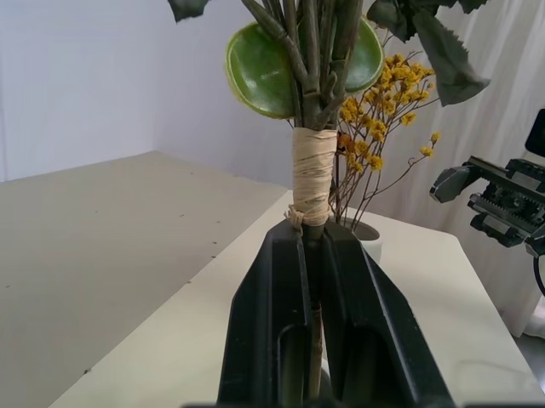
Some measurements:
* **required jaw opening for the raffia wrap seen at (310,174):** 0.010 metres.
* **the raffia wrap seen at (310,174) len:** 0.025 metres.
